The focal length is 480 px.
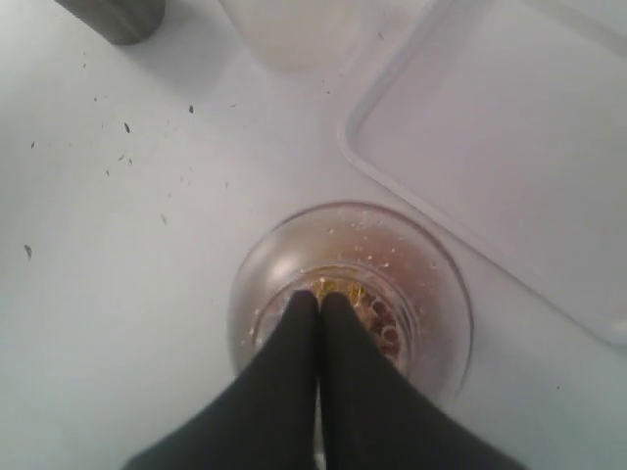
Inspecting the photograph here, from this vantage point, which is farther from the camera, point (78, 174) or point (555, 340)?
point (78, 174)

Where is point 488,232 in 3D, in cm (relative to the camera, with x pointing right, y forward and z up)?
(11.7, 32.2, -1.2)

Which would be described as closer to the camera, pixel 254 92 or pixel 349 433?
pixel 349 433

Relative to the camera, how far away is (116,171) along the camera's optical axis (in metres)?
0.38

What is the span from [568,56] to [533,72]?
26 millimetres

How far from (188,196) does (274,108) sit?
93mm

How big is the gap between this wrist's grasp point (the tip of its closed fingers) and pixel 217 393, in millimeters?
238

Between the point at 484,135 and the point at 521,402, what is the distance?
0.17 m

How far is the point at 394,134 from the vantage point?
0.34m

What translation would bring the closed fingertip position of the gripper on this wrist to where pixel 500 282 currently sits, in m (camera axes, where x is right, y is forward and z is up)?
(0.121, 0.196, -0.011)

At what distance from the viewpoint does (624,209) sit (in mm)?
311

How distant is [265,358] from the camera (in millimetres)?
85

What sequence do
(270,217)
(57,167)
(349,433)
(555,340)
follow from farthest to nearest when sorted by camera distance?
1. (57,167)
2. (270,217)
3. (555,340)
4. (349,433)

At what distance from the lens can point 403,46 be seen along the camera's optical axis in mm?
352

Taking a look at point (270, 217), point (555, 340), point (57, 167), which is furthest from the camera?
point (57, 167)

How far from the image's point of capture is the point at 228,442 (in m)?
0.06

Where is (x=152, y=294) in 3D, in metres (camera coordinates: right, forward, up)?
(-0.116, 0.353, -0.058)

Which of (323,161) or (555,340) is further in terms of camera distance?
(323,161)

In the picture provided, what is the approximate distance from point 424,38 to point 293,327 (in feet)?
1.01

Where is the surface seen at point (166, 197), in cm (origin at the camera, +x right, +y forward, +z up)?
(-11.1, 36.7, 1.3)

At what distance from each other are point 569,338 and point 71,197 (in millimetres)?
368

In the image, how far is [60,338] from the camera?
0.36 meters

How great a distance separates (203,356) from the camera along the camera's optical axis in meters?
0.34

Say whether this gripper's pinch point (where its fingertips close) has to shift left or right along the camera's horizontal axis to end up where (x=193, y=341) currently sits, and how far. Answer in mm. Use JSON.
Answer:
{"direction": "left", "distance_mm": 85}

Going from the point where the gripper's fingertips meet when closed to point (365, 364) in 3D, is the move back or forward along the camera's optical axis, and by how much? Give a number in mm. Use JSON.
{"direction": "back", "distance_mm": 36}

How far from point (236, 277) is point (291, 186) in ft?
0.25

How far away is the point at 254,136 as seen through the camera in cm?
36.4
